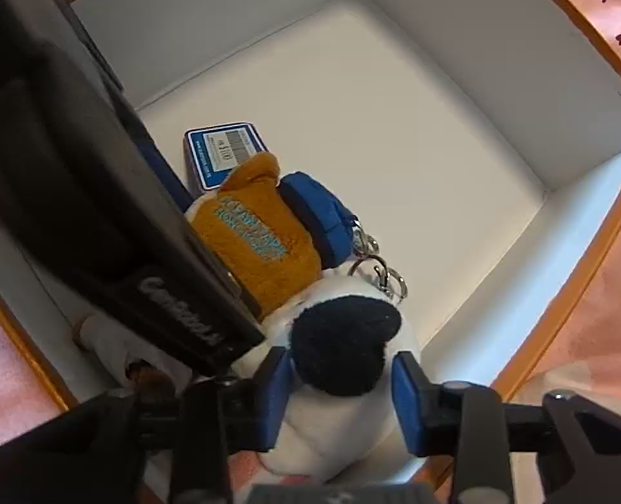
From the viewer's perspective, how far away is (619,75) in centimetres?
22.0

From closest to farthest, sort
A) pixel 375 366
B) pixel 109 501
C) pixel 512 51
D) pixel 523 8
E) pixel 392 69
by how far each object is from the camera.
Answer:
pixel 109 501, pixel 375 366, pixel 523 8, pixel 512 51, pixel 392 69

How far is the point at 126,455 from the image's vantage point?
0.219 ft

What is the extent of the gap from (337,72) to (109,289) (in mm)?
262

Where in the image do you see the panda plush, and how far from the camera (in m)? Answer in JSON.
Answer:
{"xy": [345, 368], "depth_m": 0.153}

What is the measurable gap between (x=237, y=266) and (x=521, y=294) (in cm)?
13.0

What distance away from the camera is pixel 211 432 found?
0.076 metres

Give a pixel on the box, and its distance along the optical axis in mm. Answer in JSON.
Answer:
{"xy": [577, 26], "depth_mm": 221}

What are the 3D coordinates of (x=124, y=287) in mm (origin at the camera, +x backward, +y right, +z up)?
(-89, -36, -7)

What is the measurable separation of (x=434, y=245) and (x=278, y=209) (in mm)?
117

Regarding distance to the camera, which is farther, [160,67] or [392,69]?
[392,69]

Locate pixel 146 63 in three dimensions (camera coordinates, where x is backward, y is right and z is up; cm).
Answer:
(-23.0, -8.7, 9.8)

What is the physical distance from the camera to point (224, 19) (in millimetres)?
247

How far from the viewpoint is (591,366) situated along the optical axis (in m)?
0.220

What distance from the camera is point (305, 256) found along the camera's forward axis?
21.4 centimetres

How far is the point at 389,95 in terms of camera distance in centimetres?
31.3

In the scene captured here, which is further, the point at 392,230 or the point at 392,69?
the point at 392,69

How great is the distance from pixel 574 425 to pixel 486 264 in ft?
0.761

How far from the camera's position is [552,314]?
168mm
